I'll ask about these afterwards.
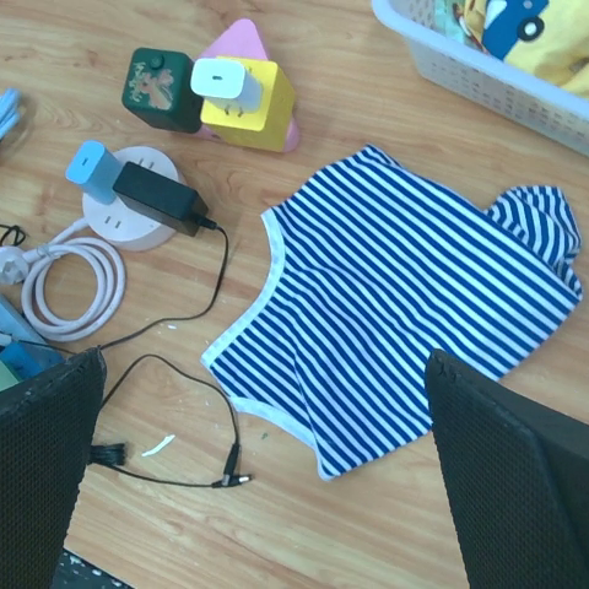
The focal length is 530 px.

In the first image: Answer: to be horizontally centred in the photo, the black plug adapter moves right.
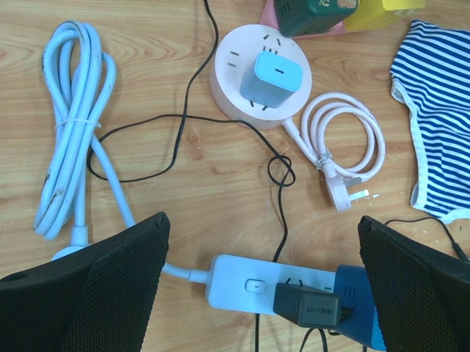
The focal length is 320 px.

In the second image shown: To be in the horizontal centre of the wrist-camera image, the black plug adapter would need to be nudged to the left.
